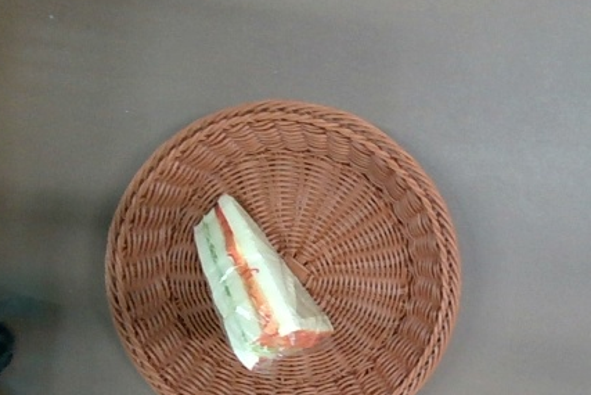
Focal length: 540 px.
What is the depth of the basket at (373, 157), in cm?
44.4
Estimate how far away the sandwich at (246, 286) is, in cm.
41.0
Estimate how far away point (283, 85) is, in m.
0.468
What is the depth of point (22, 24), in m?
0.453
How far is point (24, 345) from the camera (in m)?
0.507
